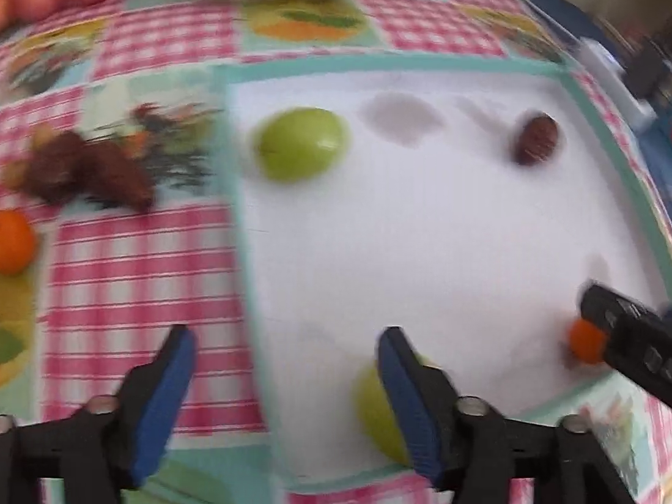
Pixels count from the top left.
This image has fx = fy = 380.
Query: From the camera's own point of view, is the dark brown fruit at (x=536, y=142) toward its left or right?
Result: right
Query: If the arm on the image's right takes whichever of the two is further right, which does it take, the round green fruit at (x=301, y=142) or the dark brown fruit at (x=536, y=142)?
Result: the dark brown fruit
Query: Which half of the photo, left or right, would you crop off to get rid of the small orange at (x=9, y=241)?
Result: left
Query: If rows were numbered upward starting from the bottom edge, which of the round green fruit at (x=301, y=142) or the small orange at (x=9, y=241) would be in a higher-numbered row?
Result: the round green fruit
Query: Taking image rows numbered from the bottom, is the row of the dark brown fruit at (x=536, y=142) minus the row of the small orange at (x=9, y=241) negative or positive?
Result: positive
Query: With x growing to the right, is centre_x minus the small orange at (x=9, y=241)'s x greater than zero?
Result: yes
